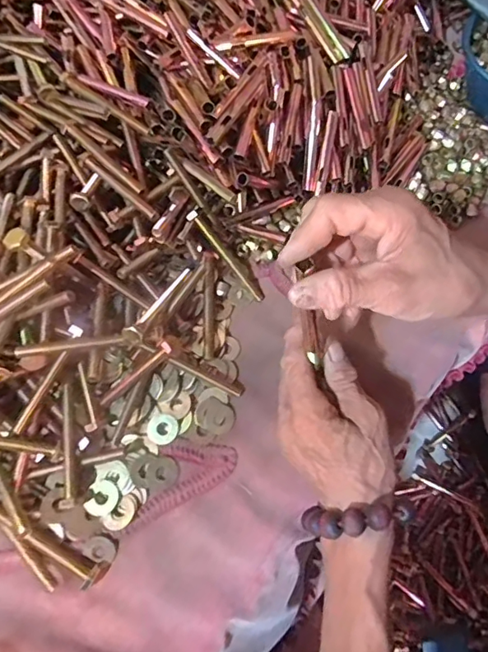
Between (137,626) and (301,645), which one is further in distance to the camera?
(301,645)

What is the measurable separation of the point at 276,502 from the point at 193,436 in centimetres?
8.8

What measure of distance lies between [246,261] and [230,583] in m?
0.270

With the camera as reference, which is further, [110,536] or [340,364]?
[110,536]

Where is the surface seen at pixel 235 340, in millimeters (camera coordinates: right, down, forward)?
(-4, 10, 464)

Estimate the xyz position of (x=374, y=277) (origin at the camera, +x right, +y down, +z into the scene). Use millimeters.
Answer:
(79, -30, 284)

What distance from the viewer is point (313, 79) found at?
45.1cm

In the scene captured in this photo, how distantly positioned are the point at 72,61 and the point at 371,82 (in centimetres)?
30.6

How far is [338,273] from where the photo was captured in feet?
0.944

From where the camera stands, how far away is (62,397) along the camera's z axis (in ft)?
1.453

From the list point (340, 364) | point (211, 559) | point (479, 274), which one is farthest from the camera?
point (211, 559)

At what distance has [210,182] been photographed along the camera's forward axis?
42.6cm

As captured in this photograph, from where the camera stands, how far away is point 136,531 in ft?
1.396

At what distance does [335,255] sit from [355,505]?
175 millimetres

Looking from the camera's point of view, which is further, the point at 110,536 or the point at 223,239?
the point at 223,239

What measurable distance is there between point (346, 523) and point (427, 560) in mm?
532

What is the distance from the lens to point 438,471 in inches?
32.84

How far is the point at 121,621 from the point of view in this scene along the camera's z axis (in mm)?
416

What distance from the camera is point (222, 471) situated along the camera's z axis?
43.5 centimetres

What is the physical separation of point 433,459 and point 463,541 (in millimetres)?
127

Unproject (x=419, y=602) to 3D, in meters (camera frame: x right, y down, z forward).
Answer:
(0.262, 0.395, 0.744)

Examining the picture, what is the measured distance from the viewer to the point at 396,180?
464mm

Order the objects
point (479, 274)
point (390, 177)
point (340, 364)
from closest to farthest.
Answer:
point (479, 274) < point (340, 364) < point (390, 177)
